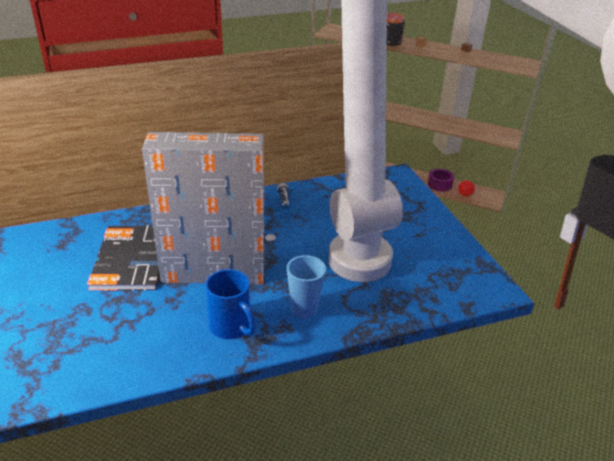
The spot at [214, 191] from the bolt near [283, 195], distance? 34.1 cm
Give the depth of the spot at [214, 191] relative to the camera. 101.8 cm
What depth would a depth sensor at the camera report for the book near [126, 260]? 116.0 cm
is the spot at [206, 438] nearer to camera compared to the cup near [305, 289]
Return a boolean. false
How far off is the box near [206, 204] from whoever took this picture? 103.3 cm
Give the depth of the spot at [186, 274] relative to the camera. 112.4 cm
